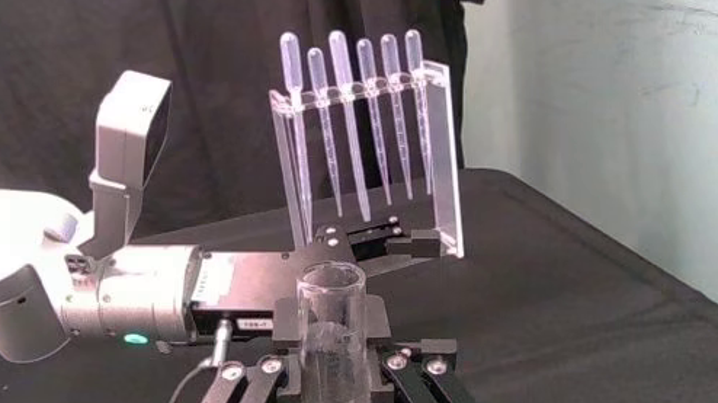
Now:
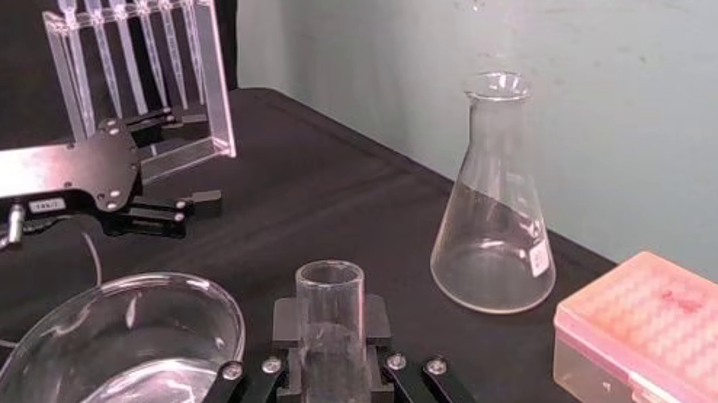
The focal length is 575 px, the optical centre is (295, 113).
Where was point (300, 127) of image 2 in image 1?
[542, 227]
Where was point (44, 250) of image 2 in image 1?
[251, 343]
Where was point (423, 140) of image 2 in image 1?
[702, 246]
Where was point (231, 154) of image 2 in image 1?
[459, 254]
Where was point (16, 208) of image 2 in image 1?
[224, 324]
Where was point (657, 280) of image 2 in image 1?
out of view
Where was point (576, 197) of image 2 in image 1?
out of view
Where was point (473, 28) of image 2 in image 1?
out of view
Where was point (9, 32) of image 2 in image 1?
[240, 91]
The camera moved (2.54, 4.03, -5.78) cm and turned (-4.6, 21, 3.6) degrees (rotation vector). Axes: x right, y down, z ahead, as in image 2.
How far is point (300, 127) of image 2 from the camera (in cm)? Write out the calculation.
Same point in image 1: (542, 227)
Lens distortion: small
With the camera's turn undone = (542, 227) rotated by (4.6, -21, -3.6) degrees = (321, 164)
Parallax in y = 164 − 127 = 37 px
Pixels from centre = 164 − 113 = 51 px
Depth = (focal length × move down − pixels from centre × move ahead) / parallax = (575 × 4.03 − 51 × (-5.78)) / 37 = (2317.25 − (-294.78)) / 37 = 2612.03 / 37 = 70.6 cm
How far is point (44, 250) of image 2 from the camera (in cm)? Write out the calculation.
Same point in image 1: (251, 343)
Lens distortion: small
With the camera's turn undone = (251, 343) rotated by (4.6, -21, -3.6) degrees = (42, 319)
Parallax in y = 319 − 250 = 69 px
Pixels from centre = 319 − 113 = 206 px
Depth = (focal length × move down − pixels from centre × move ahead) / parallax = (575 × 4.03 − 206 × (-5.78)) / 69 = (2317.25 − (-1190.68)) / 69 = 3507.93 / 69 = 50.8 cm
